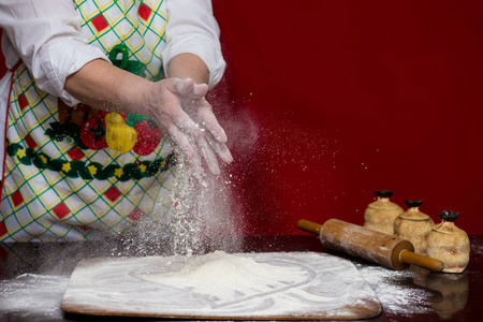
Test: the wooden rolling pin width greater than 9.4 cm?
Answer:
no
